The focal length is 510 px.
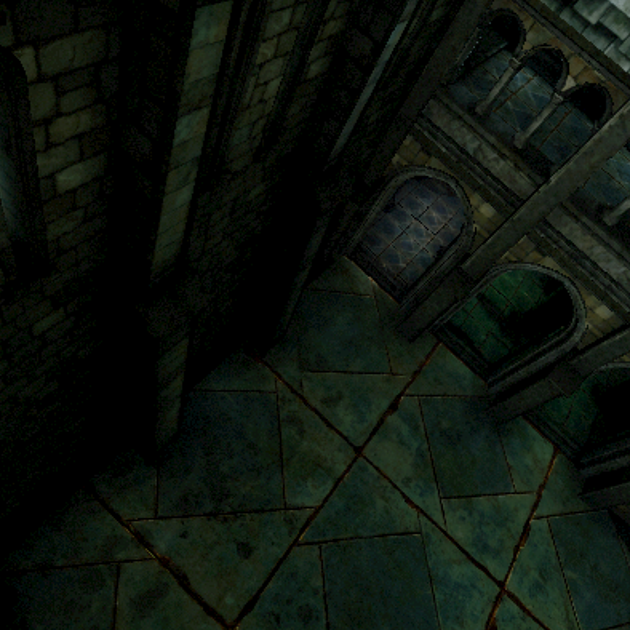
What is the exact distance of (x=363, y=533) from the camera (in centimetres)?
1120

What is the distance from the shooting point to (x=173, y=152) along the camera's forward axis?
419 centimetres

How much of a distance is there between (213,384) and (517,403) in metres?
7.29

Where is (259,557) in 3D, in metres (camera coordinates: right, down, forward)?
(-0.95, 4.51, 10.44)

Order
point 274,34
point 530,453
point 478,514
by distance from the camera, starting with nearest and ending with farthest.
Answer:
point 274,34
point 478,514
point 530,453

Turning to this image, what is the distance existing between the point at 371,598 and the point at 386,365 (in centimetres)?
501

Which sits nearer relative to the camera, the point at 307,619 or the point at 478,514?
the point at 307,619

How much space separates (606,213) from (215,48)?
27.0 feet

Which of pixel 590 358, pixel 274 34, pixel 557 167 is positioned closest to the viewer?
pixel 274 34

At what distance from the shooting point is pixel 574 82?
7.83 m

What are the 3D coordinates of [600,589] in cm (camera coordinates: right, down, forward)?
(687, 648, 1227)

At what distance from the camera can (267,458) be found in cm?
1129

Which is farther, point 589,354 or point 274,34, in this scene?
point 589,354

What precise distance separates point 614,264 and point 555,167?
2222 mm

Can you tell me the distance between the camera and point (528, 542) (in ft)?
40.2

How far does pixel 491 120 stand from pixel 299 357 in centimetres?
687

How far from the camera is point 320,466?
1155 centimetres

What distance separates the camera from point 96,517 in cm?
996

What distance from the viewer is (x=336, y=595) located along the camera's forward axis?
10.5 meters

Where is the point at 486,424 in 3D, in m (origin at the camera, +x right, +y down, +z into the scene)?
(4.57, 2.82, 13.35)

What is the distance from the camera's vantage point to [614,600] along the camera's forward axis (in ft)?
40.2

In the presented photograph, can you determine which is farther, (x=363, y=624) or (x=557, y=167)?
(x=363, y=624)

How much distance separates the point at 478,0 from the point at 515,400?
9037 mm
